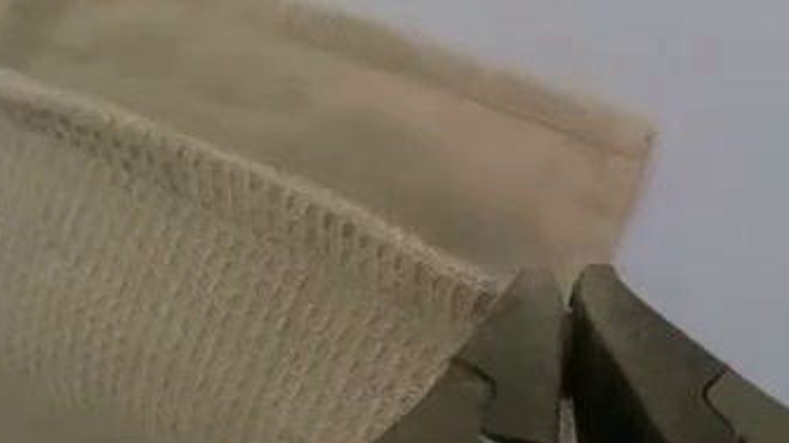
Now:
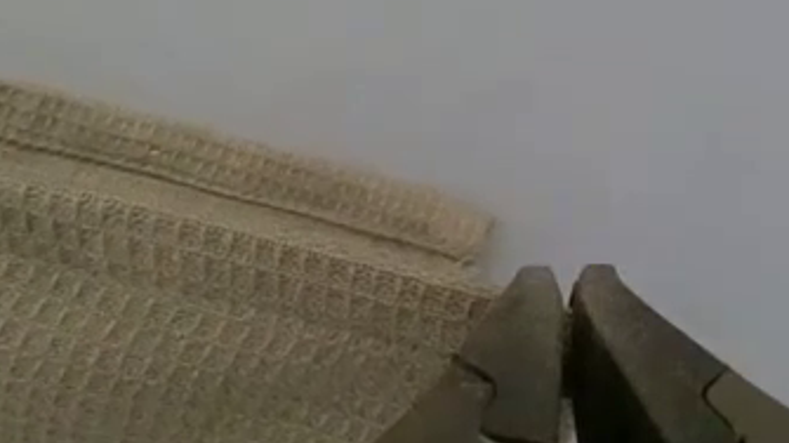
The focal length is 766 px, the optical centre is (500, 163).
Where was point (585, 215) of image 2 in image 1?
[716, 139]
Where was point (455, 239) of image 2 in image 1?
[623, 142]
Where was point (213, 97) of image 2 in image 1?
[476, 36]
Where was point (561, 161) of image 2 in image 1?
[704, 101]
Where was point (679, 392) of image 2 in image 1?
on the gripper
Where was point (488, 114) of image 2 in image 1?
[656, 64]
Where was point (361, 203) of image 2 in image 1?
[563, 111]
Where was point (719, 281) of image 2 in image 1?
out of view
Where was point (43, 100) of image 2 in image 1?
[375, 27]
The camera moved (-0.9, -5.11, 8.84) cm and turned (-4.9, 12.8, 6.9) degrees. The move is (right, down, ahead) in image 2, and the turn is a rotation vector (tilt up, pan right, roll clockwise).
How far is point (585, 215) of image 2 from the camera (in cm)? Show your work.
Match in image 1: (716, 139)
Lens distortion: small
With the camera's turn undone = (716, 139) rotated by (4.9, -12.8, -6.9) degrees = (532, 60)
Disparity in y = 60 - 215 = -155 px
Pixels from centre = 60 - 163 = -103 px
Depth = (focal length * move down - pixels from centre * move ahead) / disparity = (766 * (-5.11) - (-103) * 8.84) / (-155) = (-3914.26 - (-910.52)) / (-155) = -3003.74 / (-155) = 19.4 cm
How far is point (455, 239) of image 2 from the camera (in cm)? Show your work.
Match in image 1: (623, 142)
Lens distortion: small
With the camera's turn undone = (623, 142) rotated by (4.9, -12.8, -6.9) degrees = (444, 72)
Disparity in y = 72 - 239 = -167 px
Pixels from centre = 72 - 163 = -91 px
Depth = (focal length * move down - pixels from centre * move ahead) / disparity = (766 * (-5.11) - (-91) * 8.84) / (-167) = (-3914.26 - (-804.44)) / (-167) = -3109.82 / (-167) = 18.6 cm
